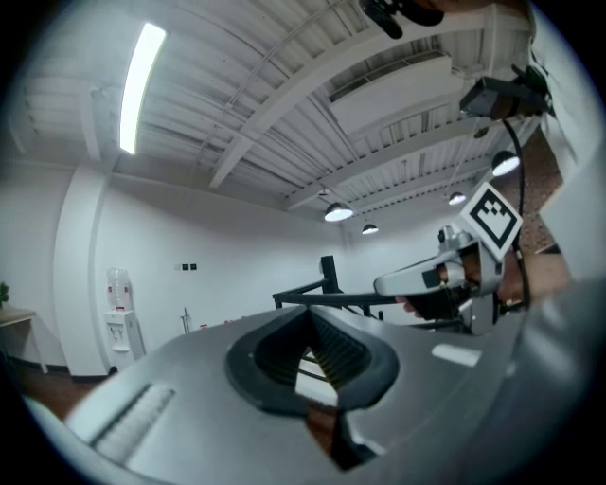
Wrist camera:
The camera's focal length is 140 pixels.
(1) Give an estimate of the distance between the spot at <206, 270> and the spot at <322, 185>.
Options: 2.33 m | 3.80 m
Solution: 2.33 m
(2) What's the camera depth reading for the spot at <224, 255>?
Options: 15.69 m | 8.09 m | 2.15 m | 4.17 m
Solution: 2.15 m
(3) Who's farther from the camera here, the spot at <389, 317> or the spot at <208, 190>?
Options: the spot at <389, 317> | the spot at <208, 190>
Solution: the spot at <389, 317>
(4) The spot at <381, 242> to the spot at <208, 190>, how far?
Options: 5.83 m | 11.86 m
Solution: 5.83 m
(5) Say how far the spot at <224, 255> is from the spot at <407, 148>.
Options: 2.02 m | 3.50 m
Solution: 3.50 m
(6) Determine whether the spot at <407, 148> is positioned at a distance of less than 1 m from the camera.
Options: Yes | No
Solution: No
(7) Along the viewing direction, how far away is the spot at <381, 242>?
Options: 9.95 m | 18.39 m | 5.38 m
Solution: 5.38 m
(8) Assess if the spot at <322, 185> is at a larger distance from the camera than the spot at <206, 270>.
Options: No | Yes
Solution: Yes
